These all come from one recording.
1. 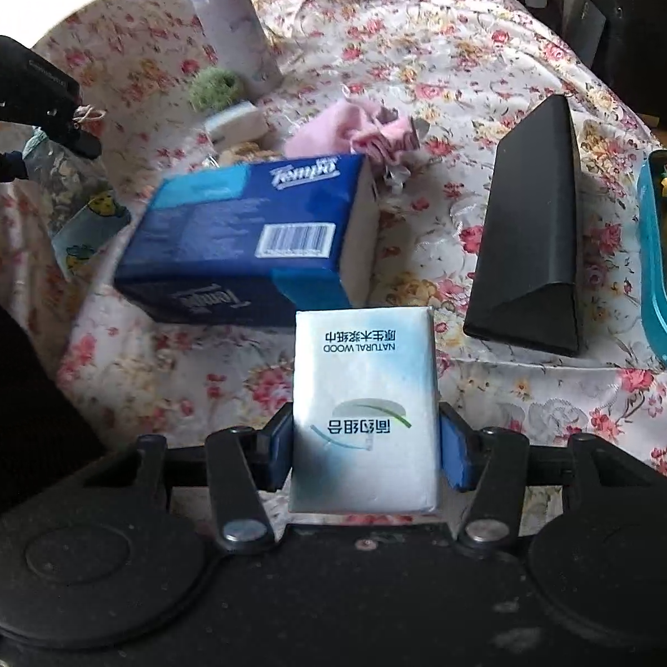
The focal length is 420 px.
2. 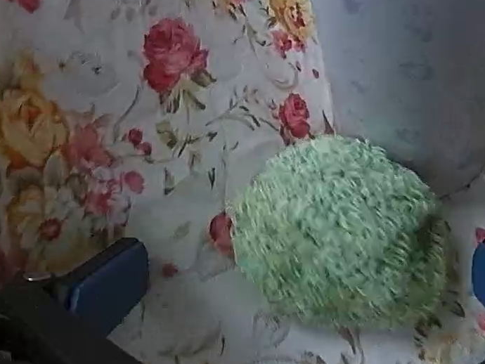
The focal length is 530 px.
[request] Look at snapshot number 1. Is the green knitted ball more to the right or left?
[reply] left
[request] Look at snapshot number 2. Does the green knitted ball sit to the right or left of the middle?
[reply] right
